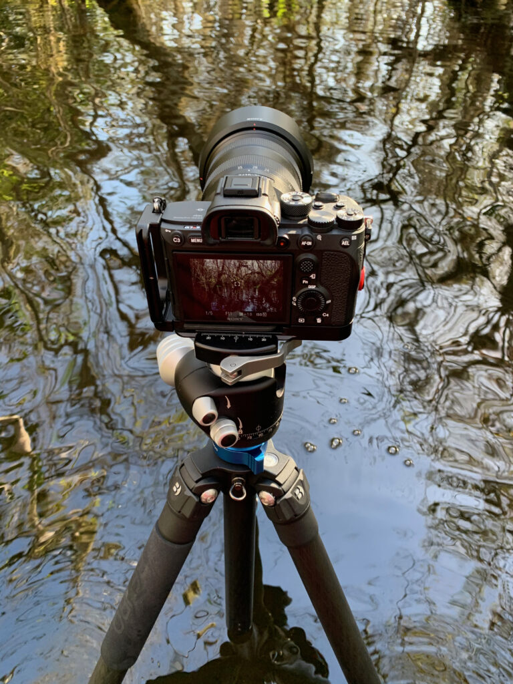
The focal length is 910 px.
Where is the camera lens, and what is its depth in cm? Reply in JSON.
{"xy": [256, 150], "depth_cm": 73.6}
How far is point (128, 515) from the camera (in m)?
0.911
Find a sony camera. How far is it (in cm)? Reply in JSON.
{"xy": [254, 240], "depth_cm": 61.4}
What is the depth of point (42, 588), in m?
0.842
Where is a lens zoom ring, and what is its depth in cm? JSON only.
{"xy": [258, 172], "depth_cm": 68.3}
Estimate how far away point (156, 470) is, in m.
0.955
